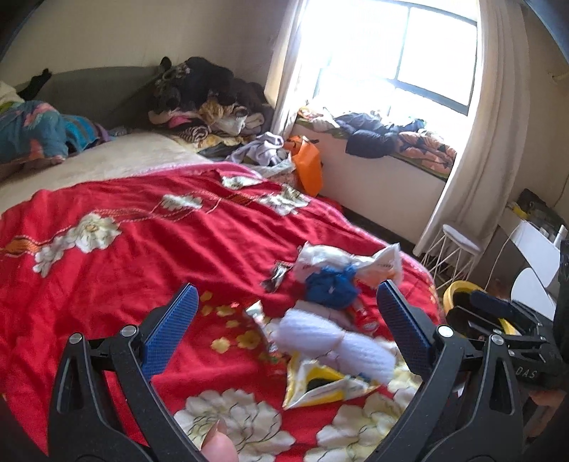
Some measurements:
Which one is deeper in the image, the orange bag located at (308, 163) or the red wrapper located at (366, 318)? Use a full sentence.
Measured from the camera, the farther of the red wrapper located at (366, 318) and the orange bag located at (308, 163) is the orange bag.

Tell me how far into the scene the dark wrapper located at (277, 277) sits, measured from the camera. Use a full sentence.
From the viewpoint of this photo, the dark wrapper located at (277, 277) is 307 mm away.

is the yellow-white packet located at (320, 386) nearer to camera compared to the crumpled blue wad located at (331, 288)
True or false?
True.

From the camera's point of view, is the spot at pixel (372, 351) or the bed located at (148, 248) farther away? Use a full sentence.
Looking at the bed located at (148, 248) and the spot at pixel (372, 351), the one further back is the bed located at (148, 248).

